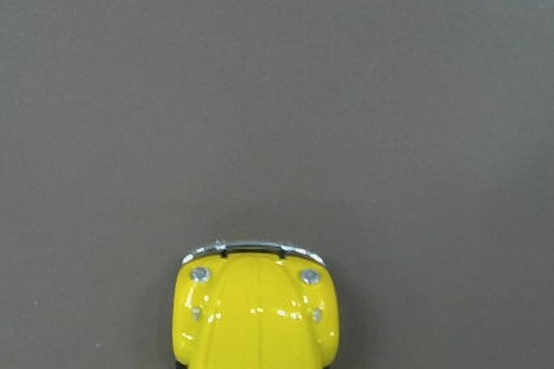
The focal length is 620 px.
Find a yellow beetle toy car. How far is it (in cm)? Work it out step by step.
Pixel: (256, 303)
Edges: (173, 348), (337, 348)
Span in pixels = 337 - 173 = 164 px
True span ≈ 4.7 cm
Distance from the camera = focal length * true span / span in pixels = 620 * 4.7 / 164 = 17.8 cm
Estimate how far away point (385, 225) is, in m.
0.200
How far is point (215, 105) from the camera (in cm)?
20.0
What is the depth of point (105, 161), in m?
0.199
